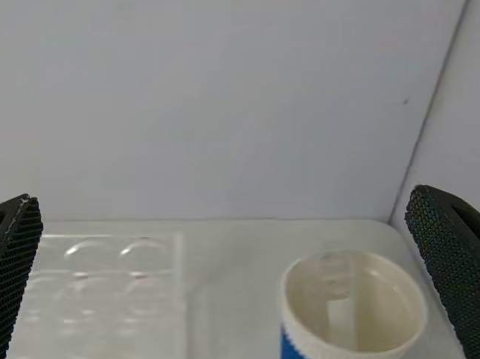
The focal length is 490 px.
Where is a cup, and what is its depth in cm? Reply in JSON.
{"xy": [353, 298], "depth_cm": 27.7}
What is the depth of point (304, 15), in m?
0.334
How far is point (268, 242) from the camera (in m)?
0.435
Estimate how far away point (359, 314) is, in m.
0.283
